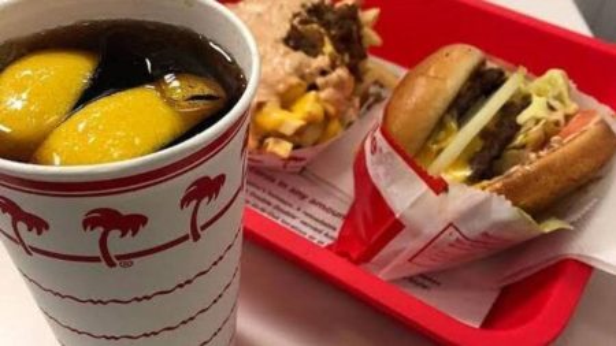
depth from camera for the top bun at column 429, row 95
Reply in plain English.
The top bun at column 429, row 95 sits about 76.5 cm away.
